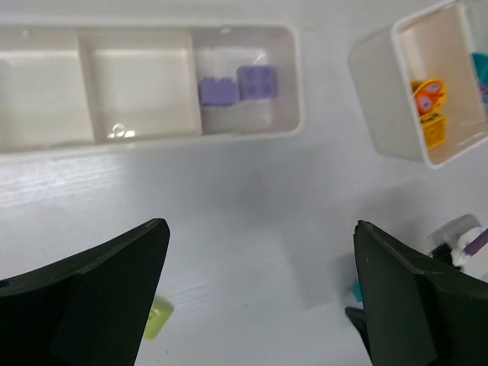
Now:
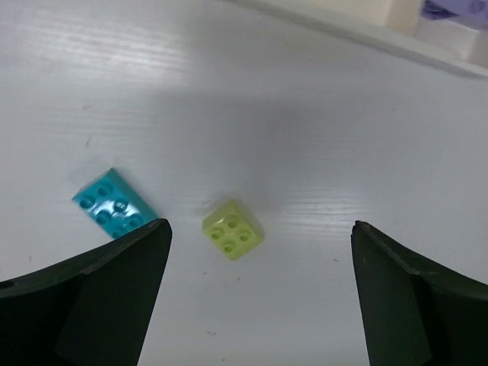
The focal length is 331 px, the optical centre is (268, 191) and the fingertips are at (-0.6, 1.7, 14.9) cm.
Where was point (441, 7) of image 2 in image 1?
[220, 103]
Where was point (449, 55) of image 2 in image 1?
[231, 136]
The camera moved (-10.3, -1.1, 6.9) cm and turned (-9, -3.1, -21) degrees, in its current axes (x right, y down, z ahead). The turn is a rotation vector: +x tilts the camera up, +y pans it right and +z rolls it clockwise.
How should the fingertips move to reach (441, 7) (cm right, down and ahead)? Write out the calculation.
In image 1: (220, 103)
Lens distortion: small
With the camera's turn undone = (220, 103) rotated by (9, 3.1, 21) degrees = (282, 37)
Disparity in x = 282 - 441 = -159 px
Pixels from centre = 282 - 268 = 14 px
Depth = (focal length · move right - pixels from centre · move ahead) / disparity = (331 · (-10.3) - 14 · 6.9) / (-159) = (-3409.3 - 96.6) / (-159) = -3505.9 / (-159) = 22.0 cm
Right of the camera ≈ 11.6 cm
Down from the camera ≈ -12.3 cm
Offset = (right, down, depth) - fingertips = (11.6, -12.3, 22.0) - (-0.6, 1.7, 14.9) = (12.2, -14.0, 7.1) cm
Is that point where the fingertips would close? no
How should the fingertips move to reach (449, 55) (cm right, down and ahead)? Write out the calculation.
In image 1: (231, 136)
Lens distortion: small
With the camera's turn undone = (231, 136) rotated by (9, 3.1, 21) degrees = (280, 75)
Disparity in x = 280 - 449 = -169 px
Pixels from centre = 280 - 268 = 12 px
Depth = (focal length · move right - pixels from centre · move ahead) / disparity = (331 · (-10.3) - 12 · 6.9) / (-169) = (-3409.3 - 82.8) / (-169) = -3492.1 / (-169) = 20.7 cm
Right of the camera ≈ 11.5 cm
Down from the camera ≈ -8.6 cm
Offset = (right, down, depth) - fingertips = (11.5, -8.6, 20.7) - (-0.6, 1.7, 14.9) = (12.1, -10.3, 5.8) cm
Is that point where the fingertips would close? no
